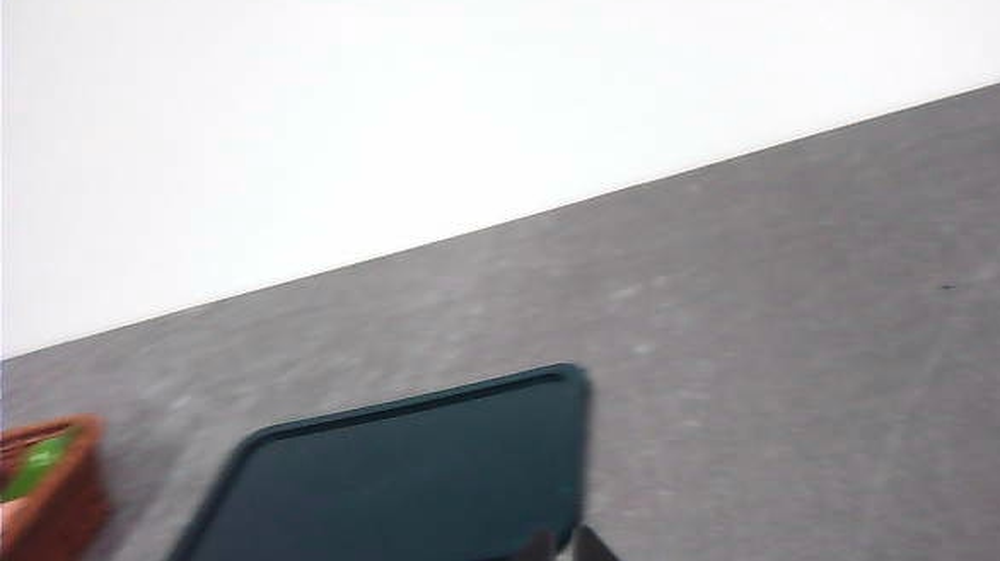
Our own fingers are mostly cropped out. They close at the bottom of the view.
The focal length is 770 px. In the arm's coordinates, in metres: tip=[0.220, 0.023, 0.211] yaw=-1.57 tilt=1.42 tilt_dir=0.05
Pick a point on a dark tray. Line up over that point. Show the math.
Dark tray: at (384, 493)
Going straight down, the gripper lands: below the picture
Offset right in the picture ≈ -0.176 m
Offset up in the picture ≈ 0.277 m
Picture right, in the arm's axes = (cos(yaw), sin(yaw)) = (cos(-1.57), sin(-1.57)) = (0.001, -1.000)
Picture up, in the arm's axes = (-sin(yaw), cos(yaw)) = (1.000, 0.001)
Move = offset right * picture right + offset up * picture up = -0.176 * (0.001, -1.000) + 0.277 * (1.000, 0.001) = (0.277, 0.176) m
New position = tip + move = (0.220, 0.023) + (0.277, 0.176) = (0.497, 0.199) m
Distance to move = sqrt(0.277^2 + 0.176^2) = 0.328 m
Lined up before the move (within 0.02 m)? 0.328 >= 0.02, so no
